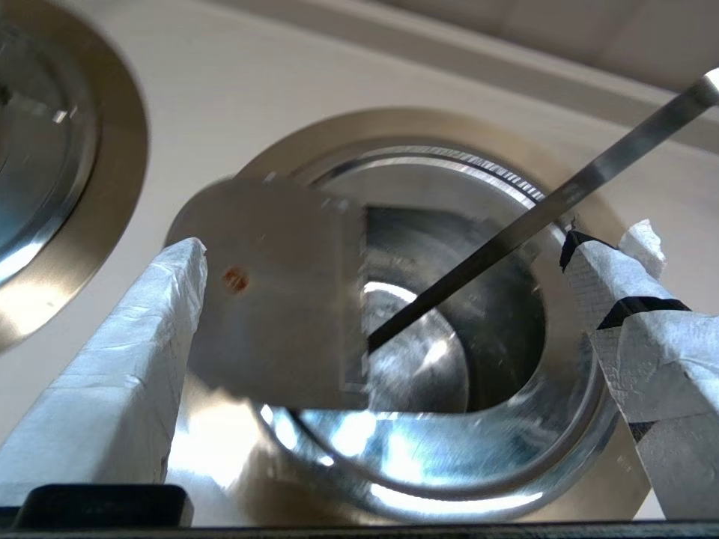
In this image, is the lid seen at (x=450, y=457) over 0.4 metres away from the camera? True or false?
False
In this image, is point (x=489, y=334) over 0.5 metres away from the camera? True or false?
False
In this image, is point (x=370, y=156) over 0.6 metres away from the camera? True or false?
False
